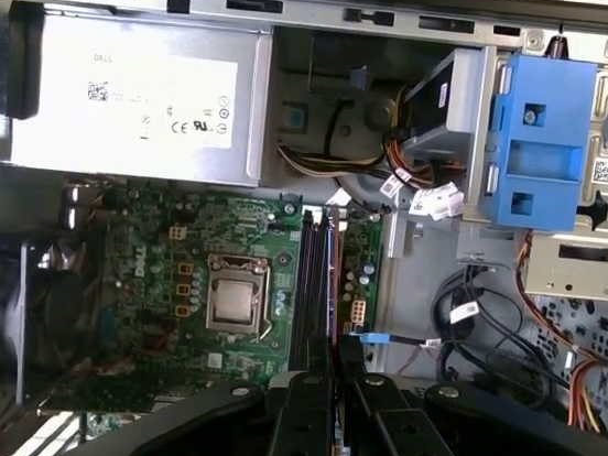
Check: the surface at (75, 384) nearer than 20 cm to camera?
no

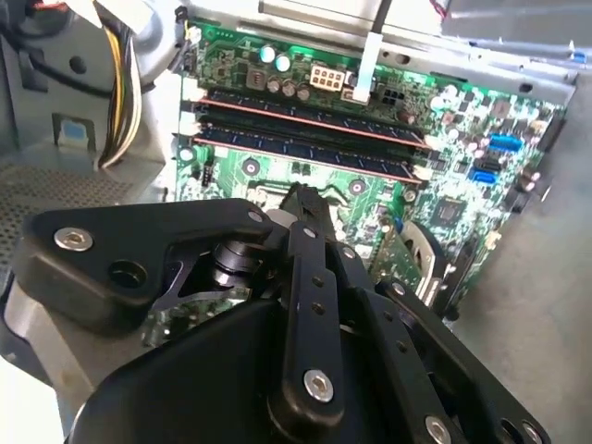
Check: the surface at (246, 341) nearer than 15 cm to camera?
yes

